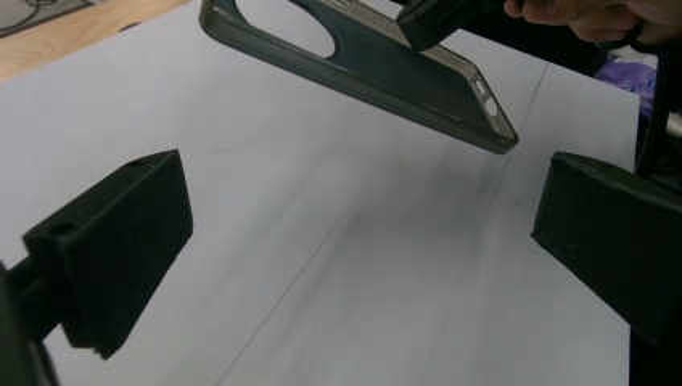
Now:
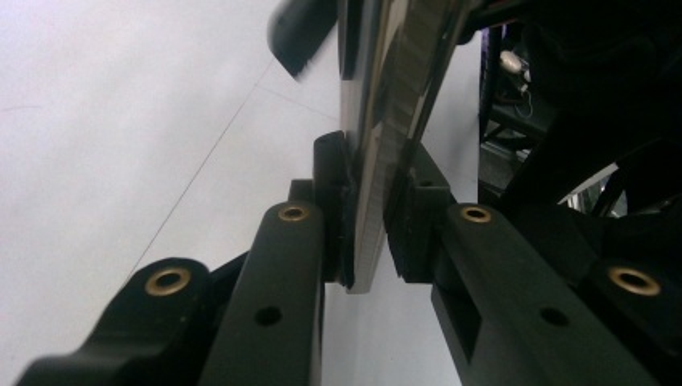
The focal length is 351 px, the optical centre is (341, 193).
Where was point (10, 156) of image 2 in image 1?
[213, 186]
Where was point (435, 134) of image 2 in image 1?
hidden
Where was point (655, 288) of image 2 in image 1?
on the gripper
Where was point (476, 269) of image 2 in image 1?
on the gripper
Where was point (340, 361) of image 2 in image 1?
out of view
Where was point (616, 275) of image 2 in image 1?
on the gripper
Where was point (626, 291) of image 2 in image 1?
on the gripper
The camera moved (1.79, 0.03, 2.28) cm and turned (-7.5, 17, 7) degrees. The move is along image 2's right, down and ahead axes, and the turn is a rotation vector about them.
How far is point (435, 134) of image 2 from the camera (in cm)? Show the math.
Match in image 1: hidden, so can't triangulate
Depth: about 31.2 cm
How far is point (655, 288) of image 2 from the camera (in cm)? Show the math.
Match in image 1: it moves with the camera, so can't triangulate
Depth: about 6.1 cm
